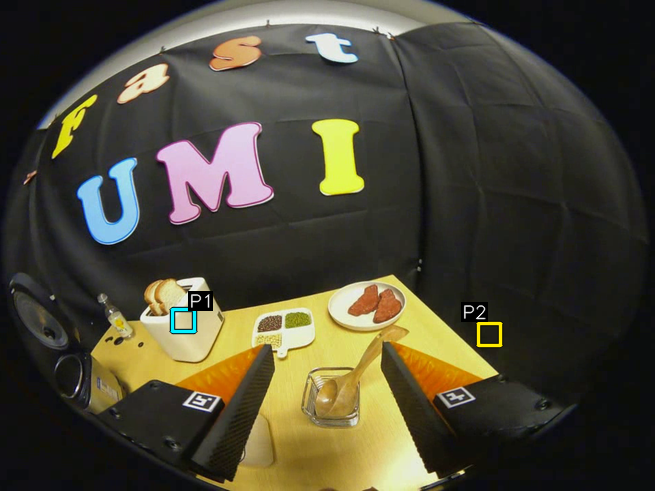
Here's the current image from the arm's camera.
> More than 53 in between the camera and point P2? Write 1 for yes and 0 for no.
0
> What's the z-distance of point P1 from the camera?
14.6 in, roughly.
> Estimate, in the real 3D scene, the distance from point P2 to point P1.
I'd say 41.0 in.
